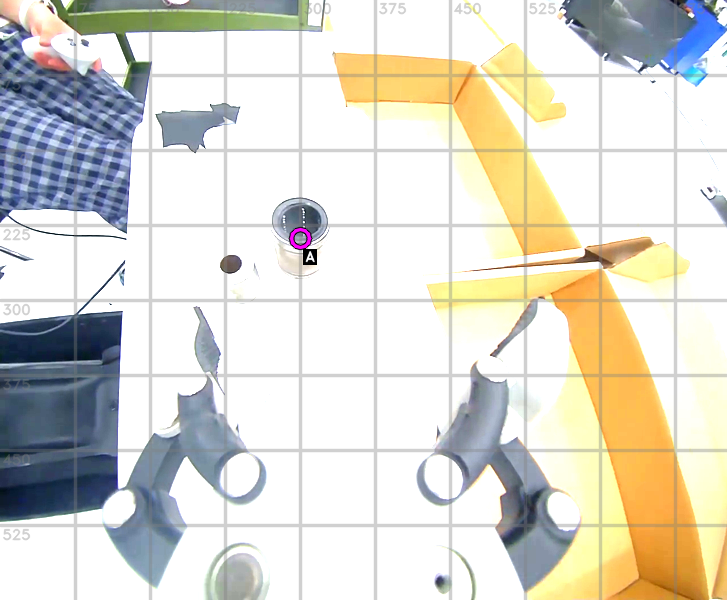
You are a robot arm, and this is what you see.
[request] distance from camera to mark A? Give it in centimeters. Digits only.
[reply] 22.3
